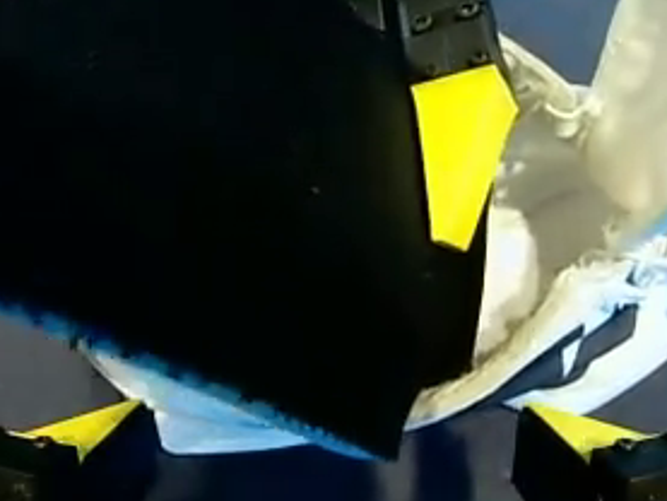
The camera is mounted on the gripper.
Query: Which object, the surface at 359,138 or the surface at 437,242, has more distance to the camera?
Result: The surface at 437,242
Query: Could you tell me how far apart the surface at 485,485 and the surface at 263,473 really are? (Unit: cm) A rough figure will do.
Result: 9 cm
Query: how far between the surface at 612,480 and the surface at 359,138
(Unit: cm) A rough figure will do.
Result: 7 cm
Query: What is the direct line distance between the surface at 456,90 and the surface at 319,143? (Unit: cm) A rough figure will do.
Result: 5 cm
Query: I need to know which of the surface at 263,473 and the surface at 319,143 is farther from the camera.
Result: The surface at 263,473
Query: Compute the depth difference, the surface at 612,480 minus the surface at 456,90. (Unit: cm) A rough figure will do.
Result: -3 cm
